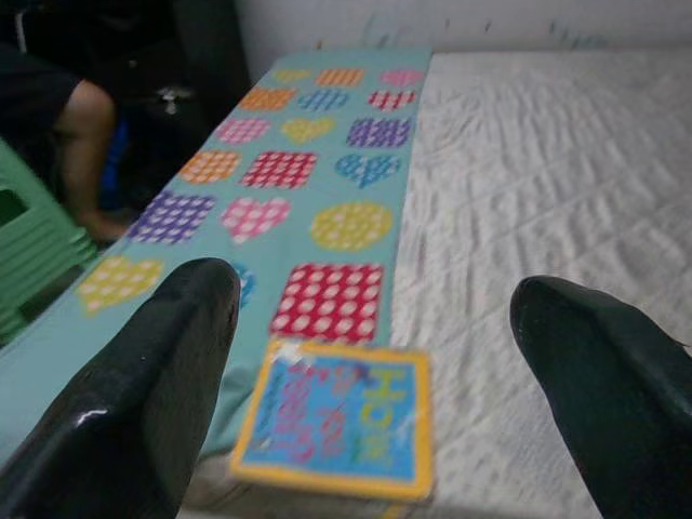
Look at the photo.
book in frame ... Y
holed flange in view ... N
